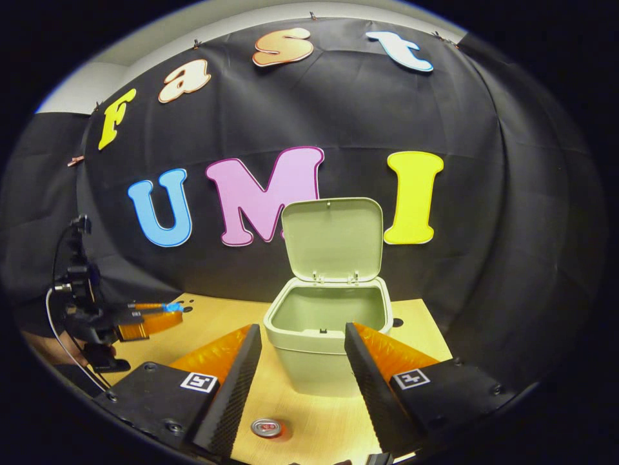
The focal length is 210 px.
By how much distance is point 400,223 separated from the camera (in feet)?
1.682

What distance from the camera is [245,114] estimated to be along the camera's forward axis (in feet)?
1.500

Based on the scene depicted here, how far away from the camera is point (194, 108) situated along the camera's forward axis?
44.6 cm

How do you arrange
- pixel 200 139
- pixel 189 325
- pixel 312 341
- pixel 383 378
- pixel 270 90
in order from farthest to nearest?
pixel 189 325 > pixel 200 139 > pixel 270 90 > pixel 312 341 > pixel 383 378

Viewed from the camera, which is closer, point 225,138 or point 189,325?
point 225,138

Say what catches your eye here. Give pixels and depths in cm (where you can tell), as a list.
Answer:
- bin (325, 336): 24.2 cm
- tabletop (299, 413)

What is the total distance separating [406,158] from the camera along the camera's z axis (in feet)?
1.455

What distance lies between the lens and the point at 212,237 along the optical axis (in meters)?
0.617

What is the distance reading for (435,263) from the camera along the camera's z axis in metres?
0.555

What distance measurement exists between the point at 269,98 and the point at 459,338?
107.8cm

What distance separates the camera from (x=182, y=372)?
0.057m

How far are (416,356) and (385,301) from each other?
9.05 inches

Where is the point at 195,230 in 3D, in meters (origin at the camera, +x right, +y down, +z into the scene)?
(-0.374, -0.009, 0.611)

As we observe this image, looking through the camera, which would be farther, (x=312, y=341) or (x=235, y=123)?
(x=235, y=123)

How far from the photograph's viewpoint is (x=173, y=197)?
1.814 ft

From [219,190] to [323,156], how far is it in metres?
0.305

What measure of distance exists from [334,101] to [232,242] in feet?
1.790

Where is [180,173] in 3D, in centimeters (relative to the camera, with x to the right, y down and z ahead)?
(-39.3, -21.1, 52.2)
